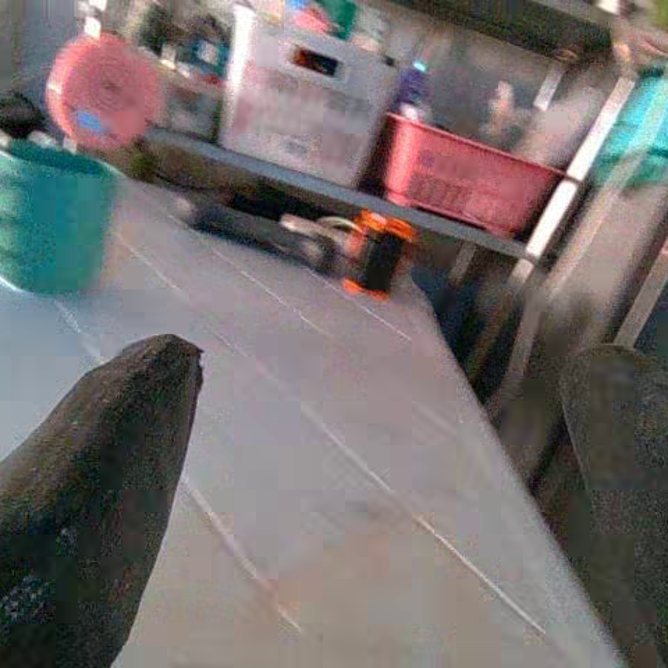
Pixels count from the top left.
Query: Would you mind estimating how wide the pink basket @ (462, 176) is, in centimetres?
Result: I'd put it at 11.9 centimetres.
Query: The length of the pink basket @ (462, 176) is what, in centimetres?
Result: It's 26.3 centimetres long.
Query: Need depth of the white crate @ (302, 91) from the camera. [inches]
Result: 32.2 inches or so.
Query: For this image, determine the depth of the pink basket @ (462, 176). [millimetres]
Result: The camera is 868 millimetres from the pink basket @ (462, 176).
